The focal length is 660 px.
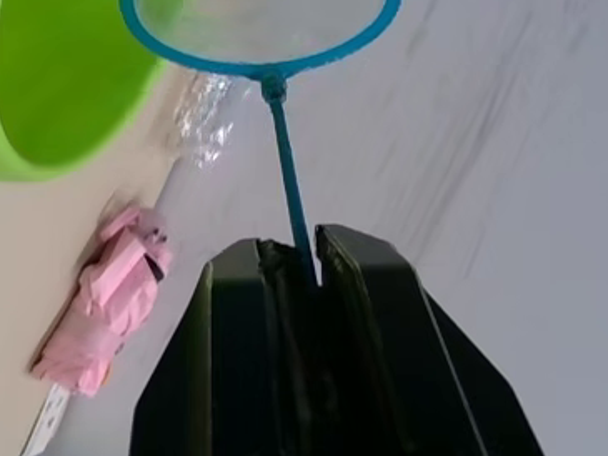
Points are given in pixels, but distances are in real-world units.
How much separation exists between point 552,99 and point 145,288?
0.43 m

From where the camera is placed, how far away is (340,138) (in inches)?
26.64

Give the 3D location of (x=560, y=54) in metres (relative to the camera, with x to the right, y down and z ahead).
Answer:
(0.249, -0.170, 0.669)

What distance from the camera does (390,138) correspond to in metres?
0.68

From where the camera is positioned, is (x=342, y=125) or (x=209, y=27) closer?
(x=209, y=27)

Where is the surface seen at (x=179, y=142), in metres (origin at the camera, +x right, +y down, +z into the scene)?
(-0.118, -0.081, 0.609)

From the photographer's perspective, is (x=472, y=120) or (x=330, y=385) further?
(x=472, y=120)

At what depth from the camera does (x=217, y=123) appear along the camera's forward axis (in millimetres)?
642

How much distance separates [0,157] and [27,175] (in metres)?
0.02

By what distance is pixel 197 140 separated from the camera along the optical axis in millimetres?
623

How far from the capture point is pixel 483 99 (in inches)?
26.65

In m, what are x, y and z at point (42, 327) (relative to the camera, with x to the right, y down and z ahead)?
(-0.213, 0.081, 0.512)

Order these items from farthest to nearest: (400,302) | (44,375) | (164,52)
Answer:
1. (44,375)
2. (164,52)
3. (400,302)

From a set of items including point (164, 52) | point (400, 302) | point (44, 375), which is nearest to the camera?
point (400, 302)

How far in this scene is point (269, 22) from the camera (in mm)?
187

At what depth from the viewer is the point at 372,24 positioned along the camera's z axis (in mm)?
189

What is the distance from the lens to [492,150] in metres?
0.67

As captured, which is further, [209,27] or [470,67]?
[470,67]

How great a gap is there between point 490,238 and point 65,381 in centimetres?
42.7

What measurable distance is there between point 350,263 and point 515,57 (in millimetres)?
656

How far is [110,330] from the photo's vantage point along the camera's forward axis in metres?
0.54

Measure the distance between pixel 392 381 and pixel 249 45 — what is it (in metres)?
0.14
